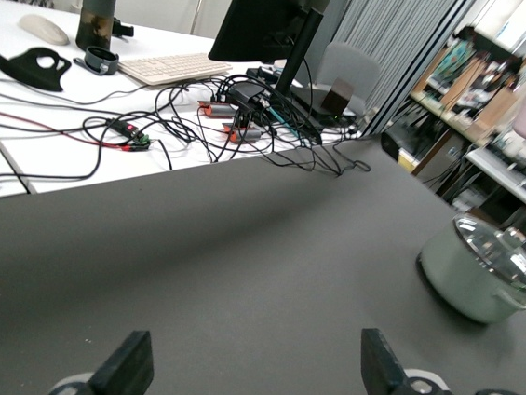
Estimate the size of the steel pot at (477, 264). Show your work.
True span ~ 21.9 cm
Opposite edges: (449, 302), (520, 232)
Span in the image = sqrt((520 - 449)**2 + (302 - 232)**2) = 100 px
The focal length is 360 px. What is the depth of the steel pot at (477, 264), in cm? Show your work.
Depth = focal length * true span / span in the image = 360 * 21.9 / 100 = 78.8 cm
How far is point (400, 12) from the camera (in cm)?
220.0
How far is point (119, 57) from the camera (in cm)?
96.8
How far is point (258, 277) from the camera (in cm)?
61.3
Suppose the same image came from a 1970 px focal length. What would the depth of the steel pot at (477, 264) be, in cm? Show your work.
Depth = focal length * true span / span in the image = 1970 * 21.9 / 100 = 431.4 cm
